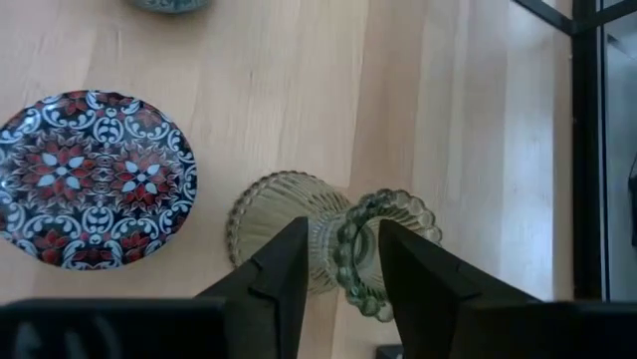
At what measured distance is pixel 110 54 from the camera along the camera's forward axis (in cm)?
14.7

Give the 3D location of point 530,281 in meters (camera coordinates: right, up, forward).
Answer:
(0.172, -0.083, 0.261)

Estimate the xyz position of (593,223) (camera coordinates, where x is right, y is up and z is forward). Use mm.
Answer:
(252, -41, 295)

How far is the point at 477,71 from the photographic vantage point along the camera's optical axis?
0.837 ft

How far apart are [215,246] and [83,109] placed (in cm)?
8.2

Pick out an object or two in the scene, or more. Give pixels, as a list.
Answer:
- clear greenish glass holder (274, 224)

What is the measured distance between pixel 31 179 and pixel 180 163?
0.142 ft

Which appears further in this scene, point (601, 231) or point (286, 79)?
point (601, 231)

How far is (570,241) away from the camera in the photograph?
290 millimetres

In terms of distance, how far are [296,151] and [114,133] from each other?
0.303ft

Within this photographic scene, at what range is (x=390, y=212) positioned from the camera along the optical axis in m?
0.114

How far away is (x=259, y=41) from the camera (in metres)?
0.179

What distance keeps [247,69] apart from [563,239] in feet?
0.987

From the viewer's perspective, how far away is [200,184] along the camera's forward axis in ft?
0.523

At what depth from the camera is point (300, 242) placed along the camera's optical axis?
0.280 feet

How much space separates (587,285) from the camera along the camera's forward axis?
0.288m

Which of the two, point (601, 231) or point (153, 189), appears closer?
point (153, 189)

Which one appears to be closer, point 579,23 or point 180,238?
point 180,238
